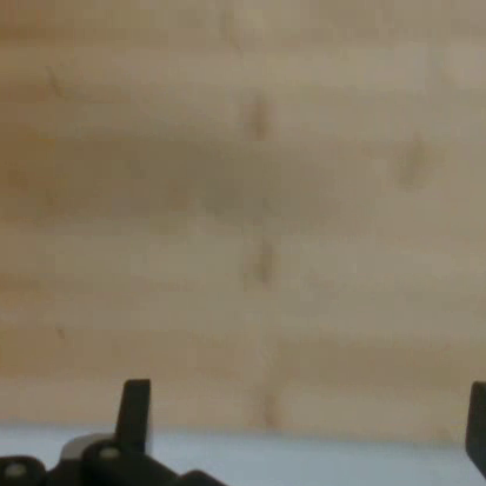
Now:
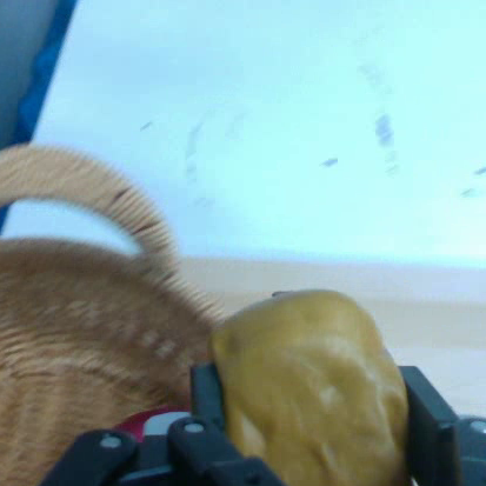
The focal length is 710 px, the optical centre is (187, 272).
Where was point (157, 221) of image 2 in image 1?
out of view
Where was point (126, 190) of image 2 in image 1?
out of view
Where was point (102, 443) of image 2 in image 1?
on the gripper
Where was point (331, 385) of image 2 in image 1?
out of view
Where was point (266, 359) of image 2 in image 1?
out of view
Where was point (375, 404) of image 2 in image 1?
out of view
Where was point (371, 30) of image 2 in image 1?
out of view
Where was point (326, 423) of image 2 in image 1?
out of view
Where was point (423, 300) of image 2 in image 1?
out of view
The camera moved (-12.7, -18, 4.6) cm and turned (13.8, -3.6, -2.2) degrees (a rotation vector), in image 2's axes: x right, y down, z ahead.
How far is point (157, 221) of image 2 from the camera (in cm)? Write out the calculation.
Same point in image 1: out of view, so can't triangulate
Depth ≈ 32.0 cm
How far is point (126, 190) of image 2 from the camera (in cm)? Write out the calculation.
Same point in image 1: out of view, so can't triangulate
Depth ≈ 31.6 cm
